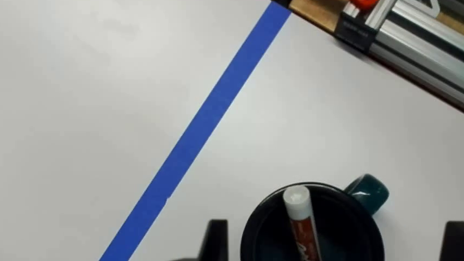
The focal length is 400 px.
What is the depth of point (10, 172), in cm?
39.0
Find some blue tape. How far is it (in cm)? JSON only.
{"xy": [177, 164], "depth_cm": 38.7}
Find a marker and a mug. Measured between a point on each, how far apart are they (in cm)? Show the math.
Marker: at (297, 197), depth ≈ 27.6 cm
Mug: at (353, 200), depth ≈ 28.8 cm
Difference across the image ≈ 4.2 cm
Depth difference = 28.8 − 27.6 = 1.2 cm
Straight-line distance = √(difference across the image² + depth difference²) = √(4.2² + 1.2²) = 4.4 cm
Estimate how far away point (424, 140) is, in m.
0.385
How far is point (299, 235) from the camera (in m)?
0.292
